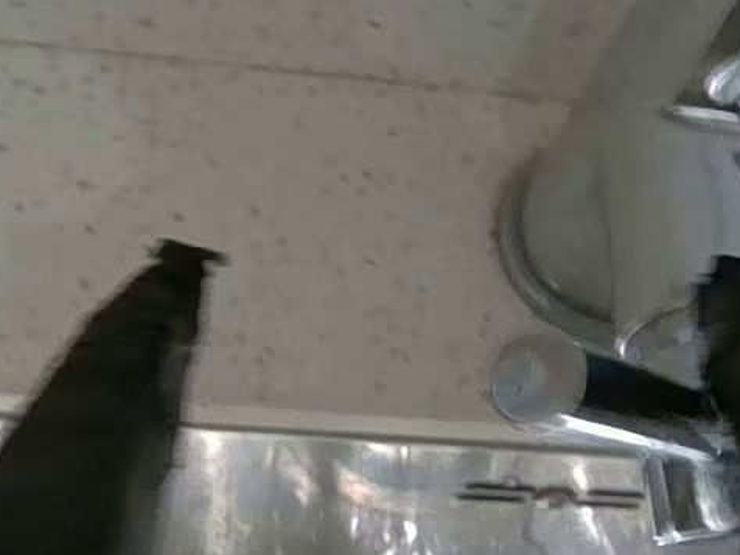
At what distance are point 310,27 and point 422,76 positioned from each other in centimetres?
3.0

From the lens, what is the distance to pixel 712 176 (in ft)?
0.528

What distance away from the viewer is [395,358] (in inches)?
8.72

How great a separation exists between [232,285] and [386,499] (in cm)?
7.1

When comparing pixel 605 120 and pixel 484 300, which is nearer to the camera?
pixel 605 120

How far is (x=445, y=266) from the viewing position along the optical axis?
0.232 metres

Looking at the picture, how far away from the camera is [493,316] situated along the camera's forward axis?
22.9 centimetres

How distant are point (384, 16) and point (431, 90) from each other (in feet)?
0.078

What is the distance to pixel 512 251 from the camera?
0.235 meters

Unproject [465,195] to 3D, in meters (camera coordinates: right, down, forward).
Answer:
(0.022, -0.019, 0.239)

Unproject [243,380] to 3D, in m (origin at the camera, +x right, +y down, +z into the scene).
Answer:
(-0.027, 0.022, 0.213)

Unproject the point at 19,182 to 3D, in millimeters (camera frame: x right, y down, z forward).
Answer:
(-76, -20, 220)

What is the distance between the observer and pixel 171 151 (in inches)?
9.08

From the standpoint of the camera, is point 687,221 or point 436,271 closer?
point 687,221

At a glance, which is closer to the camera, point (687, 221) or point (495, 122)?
point (687, 221)

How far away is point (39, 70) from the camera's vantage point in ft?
0.758

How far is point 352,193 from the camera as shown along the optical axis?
0.234m

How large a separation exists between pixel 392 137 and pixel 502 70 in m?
0.030

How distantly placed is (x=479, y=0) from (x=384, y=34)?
2.2 cm

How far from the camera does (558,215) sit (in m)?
0.215

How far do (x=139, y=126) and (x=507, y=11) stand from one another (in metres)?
0.086
